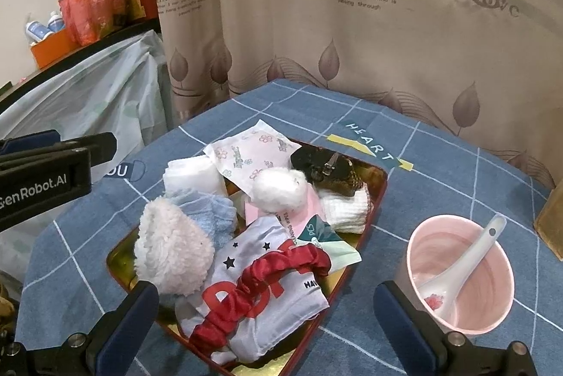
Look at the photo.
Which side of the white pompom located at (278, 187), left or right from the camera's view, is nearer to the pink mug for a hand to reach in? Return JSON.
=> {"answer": "right"}
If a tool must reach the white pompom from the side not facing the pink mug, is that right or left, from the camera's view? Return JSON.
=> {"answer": "left"}
